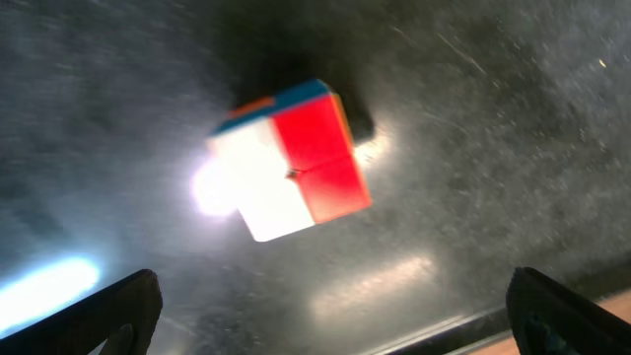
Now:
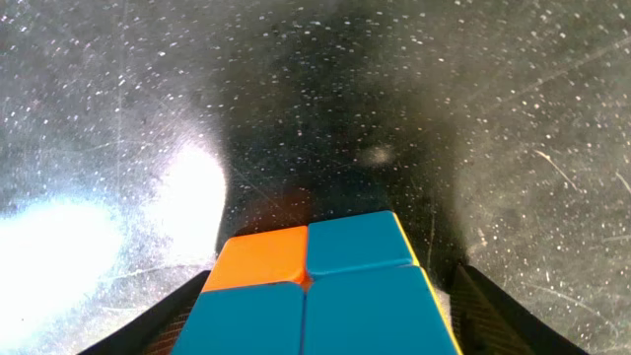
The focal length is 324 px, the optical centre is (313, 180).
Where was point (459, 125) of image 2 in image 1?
[341, 15]
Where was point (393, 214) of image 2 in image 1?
[317, 76]
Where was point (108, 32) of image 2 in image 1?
out of view
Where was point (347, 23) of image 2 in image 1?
out of view
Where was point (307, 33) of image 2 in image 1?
out of view
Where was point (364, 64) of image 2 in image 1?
out of view
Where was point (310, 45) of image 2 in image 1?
out of view
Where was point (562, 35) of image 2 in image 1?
out of view
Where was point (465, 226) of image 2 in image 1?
[361, 77]
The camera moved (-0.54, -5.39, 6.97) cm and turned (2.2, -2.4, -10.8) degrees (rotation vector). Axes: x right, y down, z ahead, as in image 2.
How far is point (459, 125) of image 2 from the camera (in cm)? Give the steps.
Same point in image 1: (341, 15)
Lens distortion: small
With the camera's turn undone = (341, 15) rotated by (-2.2, 2.4, 10.8) degrees = (383, 39)
Disparity in y = 39 - 125 = -86 px
Pixels from centre = 39 - 180 = -141 px
Depth = (focal length * move down - pixels from centre * move ahead) / disparity = (324 * (-5.39) - (-141) * 6.97) / (-86) = (-1746.36 - (-982.77)) / (-86) = -763.59 / (-86) = 8.9 cm
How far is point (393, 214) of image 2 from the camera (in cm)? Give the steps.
Same point in image 1: (317, 76)
Lens distortion: small
With the camera's turn undone = (317, 76) rotated by (-2.2, 2.4, 10.8) degrees = (348, 93)
Disparity in y = 93 - 214 = -121 px
Pixels from centre = 93 - 180 = -87 px
Depth = (focal length * move down - pixels from centre * move ahead) / disparity = (324 * (-5.39) - (-87) * 6.97) / (-121) = (-1746.36 - (-606.39)) / (-121) = -1139.97 / (-121) = 9.4 cm
